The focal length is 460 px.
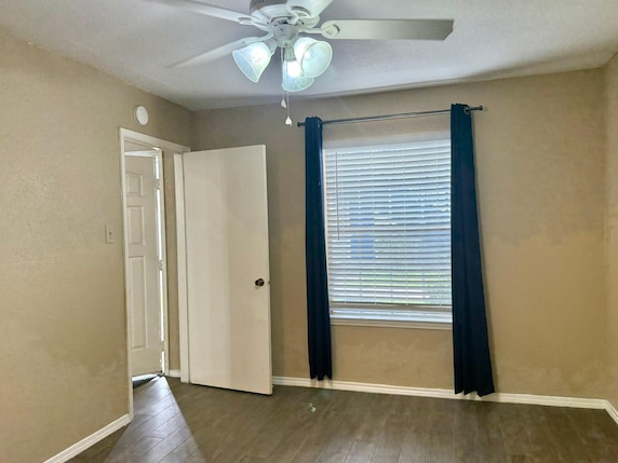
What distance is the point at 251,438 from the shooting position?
2.94 m

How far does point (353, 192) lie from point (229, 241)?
1.11 meters

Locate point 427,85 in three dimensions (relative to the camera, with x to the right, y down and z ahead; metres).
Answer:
(0.91, -1.12, 3.54)

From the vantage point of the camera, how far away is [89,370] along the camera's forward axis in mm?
2941

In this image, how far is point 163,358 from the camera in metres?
4.31

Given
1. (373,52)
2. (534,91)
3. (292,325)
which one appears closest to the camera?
(373,52)

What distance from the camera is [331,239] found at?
3850mm

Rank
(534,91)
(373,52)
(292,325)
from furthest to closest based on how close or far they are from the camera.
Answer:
1. (292,325)
2. (534,91)
3. (373,52)

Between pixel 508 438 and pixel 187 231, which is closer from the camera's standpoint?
pixel 508 438

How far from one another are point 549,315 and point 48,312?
131 inches

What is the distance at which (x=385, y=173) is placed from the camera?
368cm

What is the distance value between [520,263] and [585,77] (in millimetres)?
1396

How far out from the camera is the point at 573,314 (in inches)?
130

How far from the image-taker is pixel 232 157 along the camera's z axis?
3793 millimetres

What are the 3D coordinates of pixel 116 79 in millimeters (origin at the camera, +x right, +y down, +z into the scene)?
(-1348, -1065, 3205)

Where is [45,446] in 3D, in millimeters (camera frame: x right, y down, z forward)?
(-1502, 1228, 2625)

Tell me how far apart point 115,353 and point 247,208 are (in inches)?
56.9

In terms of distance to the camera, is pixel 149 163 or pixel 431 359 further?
pixel 149 163

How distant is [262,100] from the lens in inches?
154

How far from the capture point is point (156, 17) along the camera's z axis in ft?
7.52

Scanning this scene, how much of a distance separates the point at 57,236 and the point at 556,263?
335cm

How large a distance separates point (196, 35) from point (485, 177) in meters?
2.26

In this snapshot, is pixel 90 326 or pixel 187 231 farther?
pixel 187 231
